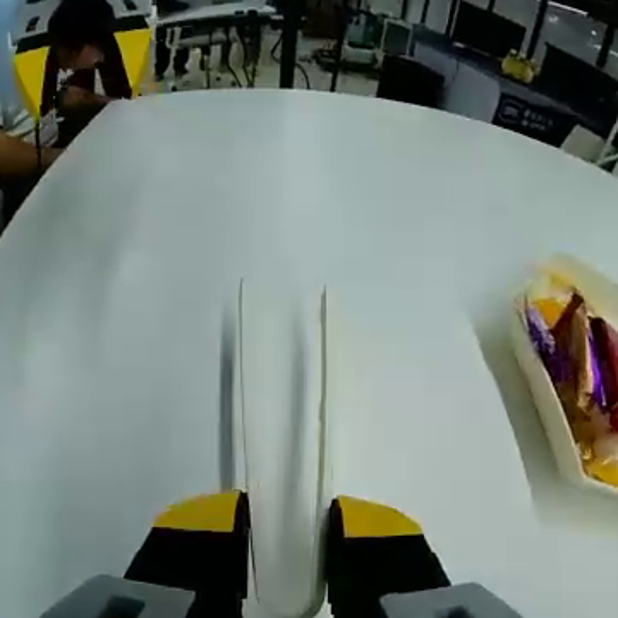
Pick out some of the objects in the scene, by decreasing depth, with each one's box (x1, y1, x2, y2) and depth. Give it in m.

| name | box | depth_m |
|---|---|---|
| black computer monitor | [376, 55, 445, 108] | 2.034 |
| yellow wrapped snack | [529, 297, 565, 330] | 0.203 |
| red wrapped snack | [551, 290, 585, 347] | 0.175 |
| purple wrapped snack | [525, 304, 568, 383] | 0.166 |

